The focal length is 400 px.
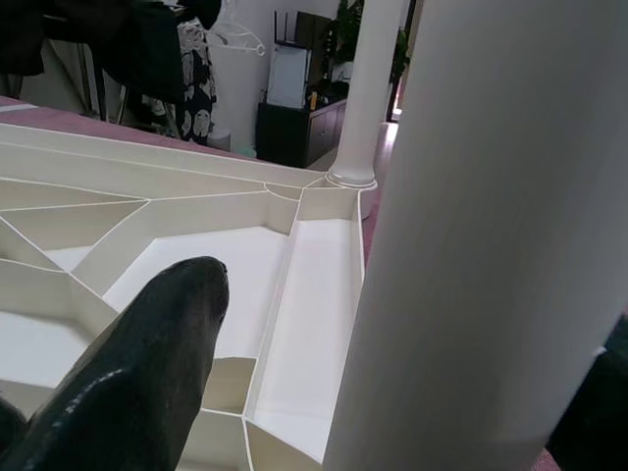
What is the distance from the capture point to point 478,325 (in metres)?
0.06

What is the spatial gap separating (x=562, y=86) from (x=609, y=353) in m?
0.05

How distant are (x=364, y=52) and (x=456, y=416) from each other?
0.34 m

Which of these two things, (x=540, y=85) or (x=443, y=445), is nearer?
(x=540, y=85)

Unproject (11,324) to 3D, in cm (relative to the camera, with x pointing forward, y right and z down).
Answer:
(18.7, -14.6, 4.5)

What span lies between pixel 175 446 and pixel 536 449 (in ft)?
0.20

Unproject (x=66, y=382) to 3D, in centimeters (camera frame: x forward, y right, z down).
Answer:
(5.7, -3.7, 2.2)

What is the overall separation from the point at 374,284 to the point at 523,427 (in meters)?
0.03

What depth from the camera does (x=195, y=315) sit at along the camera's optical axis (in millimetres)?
76

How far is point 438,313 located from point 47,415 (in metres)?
0.06

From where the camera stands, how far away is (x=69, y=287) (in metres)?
0.19

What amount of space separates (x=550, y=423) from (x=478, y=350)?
2.1 cm

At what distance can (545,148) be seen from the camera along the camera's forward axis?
0.04 m

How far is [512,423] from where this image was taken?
0.195ft

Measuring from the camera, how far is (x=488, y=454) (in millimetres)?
62

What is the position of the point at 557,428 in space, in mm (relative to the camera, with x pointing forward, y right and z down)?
(67, 41, 34)

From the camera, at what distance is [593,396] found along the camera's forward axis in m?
0.06

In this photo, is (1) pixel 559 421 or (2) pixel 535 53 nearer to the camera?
(2) pixel 535 53

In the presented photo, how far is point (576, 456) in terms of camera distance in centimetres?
6.7

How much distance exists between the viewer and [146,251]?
26.5cm

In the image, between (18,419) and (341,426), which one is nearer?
(18,419)
